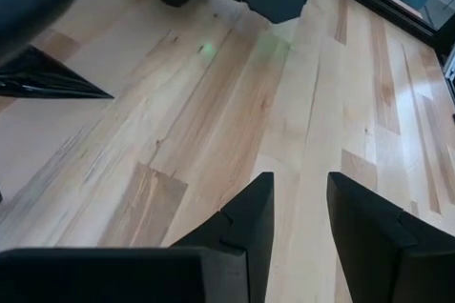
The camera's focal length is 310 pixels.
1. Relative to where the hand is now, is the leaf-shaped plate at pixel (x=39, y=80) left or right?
Left
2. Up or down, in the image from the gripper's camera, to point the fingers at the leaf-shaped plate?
Up
